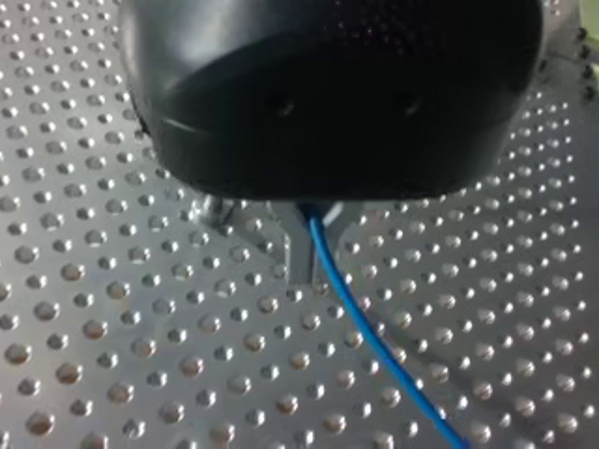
Distance of the point at (298, 399) from the lens?
(A) 416 mm
(B) 224 mm
B
I need to know if the point at (204, 264) is closer than 500 mm to the camera.
(A) No
(B) Yes
B
which is nearer, the point at (476, 232) or the point at (513, 388)
(A) the point at (476, 232)
(B) the point at (513, 388)
B
Say how far the point at (204, 264) is from the point at (298, 399).
(A) 72 mm
(B) 26 mm
(C) 51 mm
(D) 36 mm
A
Say the depth of the point at (468, 335).
(A) 267 mm
(B) 122 mm
(C) 56 mm
A
How far off is the point at (221, 403) from whoever took this picture?
(A) 214 mm
(B) 49 mm
(C) 103 mm
A
